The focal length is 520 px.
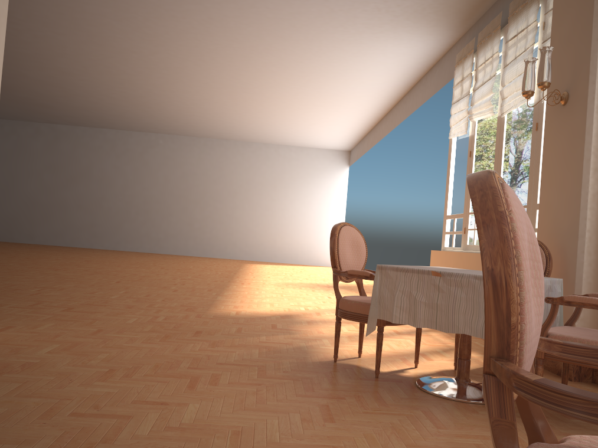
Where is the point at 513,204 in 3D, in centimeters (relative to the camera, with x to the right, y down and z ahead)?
(35, -3, 86)

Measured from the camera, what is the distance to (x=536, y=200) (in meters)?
5.03

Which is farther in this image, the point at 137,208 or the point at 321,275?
the point at 137,208

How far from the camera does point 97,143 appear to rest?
1741 cm

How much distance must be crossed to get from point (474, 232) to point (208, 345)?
13.3ft

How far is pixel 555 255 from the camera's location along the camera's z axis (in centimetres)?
373

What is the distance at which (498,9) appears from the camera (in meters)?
6.56

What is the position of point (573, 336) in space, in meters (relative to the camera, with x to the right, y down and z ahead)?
(1.29, 0.53, 2.44)

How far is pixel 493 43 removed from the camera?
20.7 ft

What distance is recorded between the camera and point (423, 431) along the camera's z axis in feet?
7.34

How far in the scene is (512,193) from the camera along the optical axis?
927 mm

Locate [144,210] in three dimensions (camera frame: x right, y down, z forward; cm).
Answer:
(-515, -45, 1745)

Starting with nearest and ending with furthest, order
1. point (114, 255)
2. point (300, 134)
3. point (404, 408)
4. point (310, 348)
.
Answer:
1. point (404, 408)
2. point (310, 348)
3. point (114, 255)
4. point (300, 134)

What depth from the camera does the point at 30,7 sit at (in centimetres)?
803

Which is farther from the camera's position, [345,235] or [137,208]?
[137,208]

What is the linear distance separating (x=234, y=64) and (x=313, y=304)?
5.38 m

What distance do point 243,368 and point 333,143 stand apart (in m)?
14.3

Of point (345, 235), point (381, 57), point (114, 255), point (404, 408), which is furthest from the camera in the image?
point (114, 255)

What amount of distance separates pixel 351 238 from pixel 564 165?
5.29ft

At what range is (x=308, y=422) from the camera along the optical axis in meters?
2.23

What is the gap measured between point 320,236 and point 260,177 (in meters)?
2.89

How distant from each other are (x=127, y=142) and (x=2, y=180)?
13.8 ft
